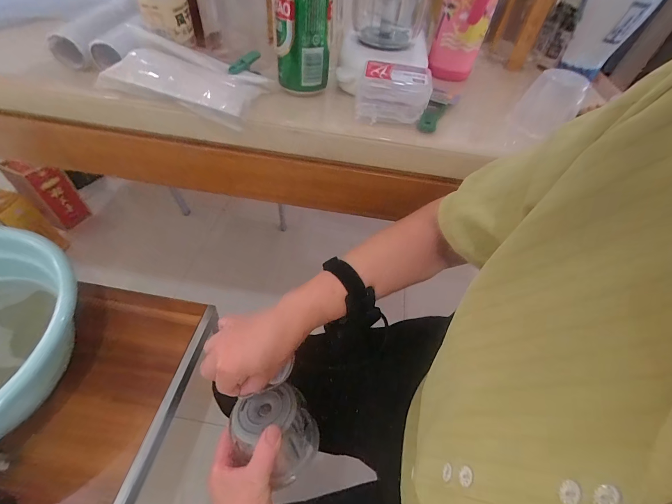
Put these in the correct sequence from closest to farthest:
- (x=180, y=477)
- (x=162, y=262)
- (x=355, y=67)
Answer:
(x=355, y=67), (x=180, y=477), (x=162, y=262)

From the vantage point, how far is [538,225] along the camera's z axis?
0.204 m

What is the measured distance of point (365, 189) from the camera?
0.418m

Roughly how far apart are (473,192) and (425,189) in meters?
0.117

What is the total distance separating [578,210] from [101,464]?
609 mm

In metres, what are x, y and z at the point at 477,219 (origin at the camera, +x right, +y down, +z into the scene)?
(0.127, -0.029, 0.280)

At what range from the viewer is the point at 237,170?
16.57 inches

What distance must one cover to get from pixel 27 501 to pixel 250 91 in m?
0.576

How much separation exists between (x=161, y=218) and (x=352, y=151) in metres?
1.366

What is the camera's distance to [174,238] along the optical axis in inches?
60.26

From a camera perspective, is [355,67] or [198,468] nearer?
[355,67]

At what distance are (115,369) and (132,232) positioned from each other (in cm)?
111.9

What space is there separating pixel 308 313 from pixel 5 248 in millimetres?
522

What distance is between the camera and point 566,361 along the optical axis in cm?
18.5

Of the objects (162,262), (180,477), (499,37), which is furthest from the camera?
(162,262)

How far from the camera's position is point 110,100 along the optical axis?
373 millimetres

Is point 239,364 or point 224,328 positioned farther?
point 224,328

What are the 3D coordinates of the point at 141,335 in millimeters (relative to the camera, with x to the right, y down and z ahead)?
(-335, 143, 537)

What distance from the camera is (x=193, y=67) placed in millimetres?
369

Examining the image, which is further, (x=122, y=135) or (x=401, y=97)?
(x=122, y=135)

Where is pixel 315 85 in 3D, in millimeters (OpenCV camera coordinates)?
(-26, -208, 390)

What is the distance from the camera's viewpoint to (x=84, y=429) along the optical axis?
0.448 m

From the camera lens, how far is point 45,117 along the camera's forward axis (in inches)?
15.74
